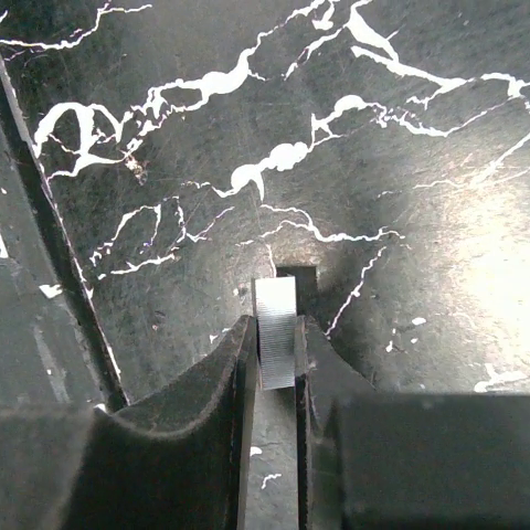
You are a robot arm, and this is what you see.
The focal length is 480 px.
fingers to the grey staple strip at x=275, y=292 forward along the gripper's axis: 1.1 centimeters
